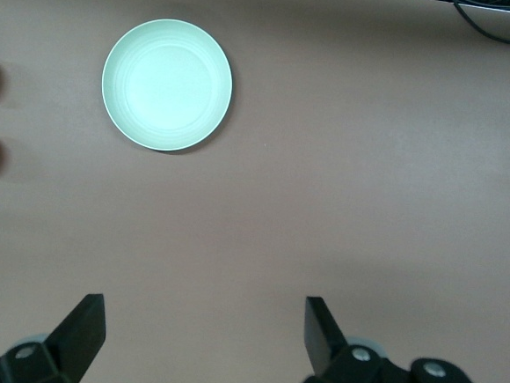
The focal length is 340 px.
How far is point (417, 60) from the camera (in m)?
0.60
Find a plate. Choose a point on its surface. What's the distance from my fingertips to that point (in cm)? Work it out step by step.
Where the fingertips would meet: pixel (208, 303), depth ≈ 16.4 cm
Plate: pixel (167, 80), depth ≈ 60.7 cm
Forward = object depth - fingertip depth = 60.7 - 16.4 = 44.3 cm
Right of the fingertips ≈ -10.3 cm
Down from the fingertips ≈ -23.6 cm
Total distance = √(forward² + right² + down²) = √(44.3² + (-10.3)² + (-23.6)²) = 51.2 cm
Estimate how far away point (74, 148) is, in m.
0.62
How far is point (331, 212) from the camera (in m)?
0.62
